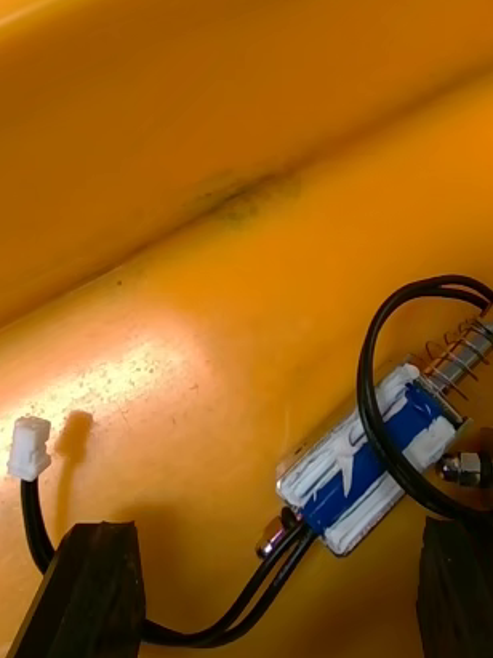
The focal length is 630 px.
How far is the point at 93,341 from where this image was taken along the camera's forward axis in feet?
0.393

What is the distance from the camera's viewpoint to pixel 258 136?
3.92 inches

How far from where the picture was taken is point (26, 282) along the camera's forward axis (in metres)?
0.108

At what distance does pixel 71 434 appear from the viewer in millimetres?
118

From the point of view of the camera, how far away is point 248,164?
10.8 centimetres

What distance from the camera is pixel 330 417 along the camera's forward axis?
0.380 ft

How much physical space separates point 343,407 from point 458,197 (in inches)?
1.82

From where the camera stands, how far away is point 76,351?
120 millimetres

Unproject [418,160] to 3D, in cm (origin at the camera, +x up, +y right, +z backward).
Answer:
(3.3, 3.4, -12.0)

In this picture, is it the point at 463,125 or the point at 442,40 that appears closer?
the point at 442,40

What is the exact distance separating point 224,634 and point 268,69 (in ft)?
0.301

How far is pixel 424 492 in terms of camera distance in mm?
105

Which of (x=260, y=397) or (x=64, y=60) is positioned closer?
(x=64, y=60)

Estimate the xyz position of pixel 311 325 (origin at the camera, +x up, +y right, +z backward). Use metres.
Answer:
(0.001, 0.012, -0.118)

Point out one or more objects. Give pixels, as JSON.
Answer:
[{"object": "black cable", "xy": [372, 415]}]

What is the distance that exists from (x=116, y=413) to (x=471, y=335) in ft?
0.216

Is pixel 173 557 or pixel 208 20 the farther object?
pixel 173 557
